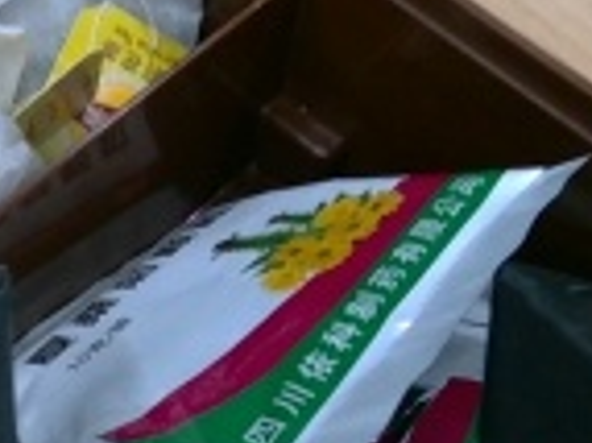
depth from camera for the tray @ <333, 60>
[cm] 15.3 cm
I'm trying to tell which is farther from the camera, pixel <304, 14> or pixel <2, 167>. pixel <304, 14>
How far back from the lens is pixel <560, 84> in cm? 12.9 cm
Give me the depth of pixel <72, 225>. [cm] 13.6 cm
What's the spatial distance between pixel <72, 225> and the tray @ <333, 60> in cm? 5.1 cm
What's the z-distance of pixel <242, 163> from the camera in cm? 17.5 cm
